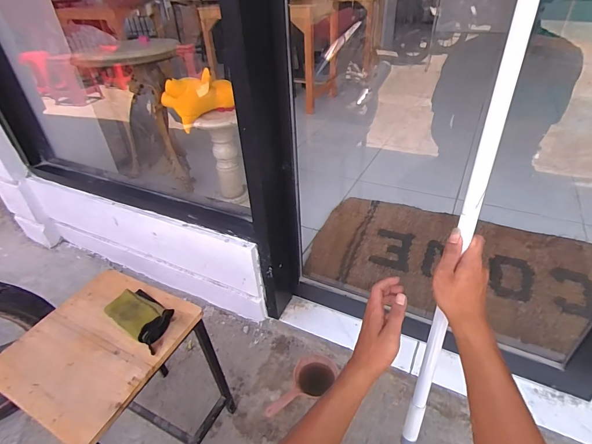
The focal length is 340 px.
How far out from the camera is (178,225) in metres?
1.077

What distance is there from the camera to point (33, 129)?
53.30 inches

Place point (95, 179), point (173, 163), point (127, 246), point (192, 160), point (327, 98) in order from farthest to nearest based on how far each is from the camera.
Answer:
point (327, 98) → point (192, 160) → point (173, 163) → point (127, 246) → point (95, 179)

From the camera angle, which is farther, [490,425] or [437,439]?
[437,439]

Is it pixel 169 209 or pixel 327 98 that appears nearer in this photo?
pixel 169 209

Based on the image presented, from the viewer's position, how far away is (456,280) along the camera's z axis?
457 mm

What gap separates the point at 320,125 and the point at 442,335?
221.6 centimetres

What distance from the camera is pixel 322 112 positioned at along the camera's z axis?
252.4 cm

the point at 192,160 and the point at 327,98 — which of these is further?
the point at 327,98

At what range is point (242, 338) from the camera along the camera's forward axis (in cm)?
113.8

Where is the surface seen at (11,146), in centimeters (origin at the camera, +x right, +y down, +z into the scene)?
(-107.8, -28.7, 130.6)

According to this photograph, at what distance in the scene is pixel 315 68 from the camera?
2.402m

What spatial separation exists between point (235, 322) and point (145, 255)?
16.86 inches

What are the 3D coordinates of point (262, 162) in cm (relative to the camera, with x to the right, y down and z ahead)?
(-7.8, -14.0, 81.3)

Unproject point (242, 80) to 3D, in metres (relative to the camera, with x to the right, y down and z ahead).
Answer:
(-0.109, -0.286, 0.694)

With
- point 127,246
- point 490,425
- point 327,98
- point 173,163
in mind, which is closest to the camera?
point 490,425

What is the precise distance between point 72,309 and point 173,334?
0.246m

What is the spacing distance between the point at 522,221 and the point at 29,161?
2029 mm

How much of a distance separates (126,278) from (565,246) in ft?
4.888

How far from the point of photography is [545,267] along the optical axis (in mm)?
1237

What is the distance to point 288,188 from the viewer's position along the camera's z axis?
94.7 centimetres

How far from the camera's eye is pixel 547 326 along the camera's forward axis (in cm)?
103.2

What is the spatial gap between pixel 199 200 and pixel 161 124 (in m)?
0.622
